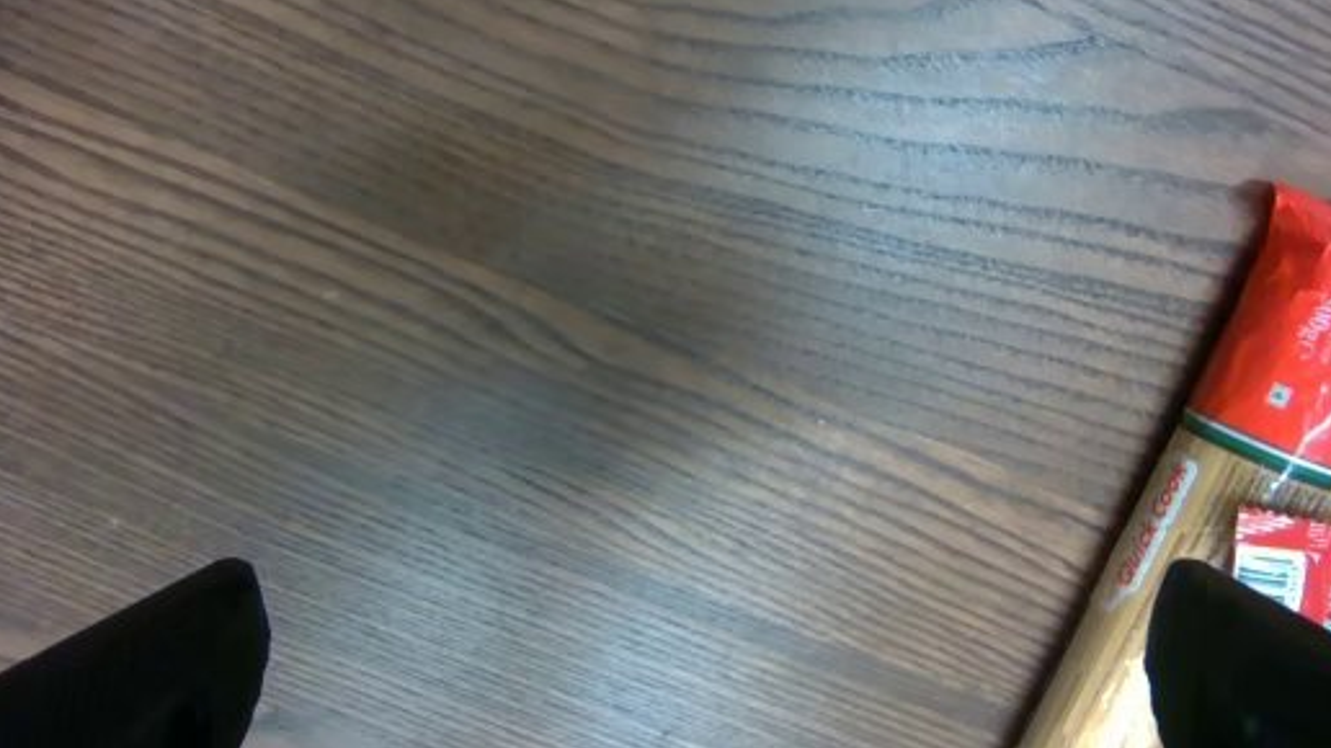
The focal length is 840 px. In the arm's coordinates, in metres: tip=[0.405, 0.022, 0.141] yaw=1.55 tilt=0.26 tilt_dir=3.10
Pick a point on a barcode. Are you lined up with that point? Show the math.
Barcode: at (1267, 566)
Going straight down, the gripper lands at: (688, 330)
Offset right in the image ≈ 0.149 m
Offset up in the image ≈ -0.051 m
Image right, in the arm's axes = (cos(yaw), sin(yaw)) = (cos(1.55), sin(1.55)) = (0.021, 1.000)
Image up, in the arm's axes = (-sin(yaw), cos(yaw)) = (-1.000, 0.021)
Move = offset right × image right + offset up × image up = 0.149 × (0.021, 1.000) + (-0.051) × (-1.000, 0.021) = (0.054, 0.148) m
Target = tip + move = (0.405, 0.022) + (0.054, 0.148) = (0.459, 0.170) m
Length of the move = √(0.054² + 0.148²) = 0.158 m
Lined up (within 0.02 m)? 0.158 ≥ 0.02, so no
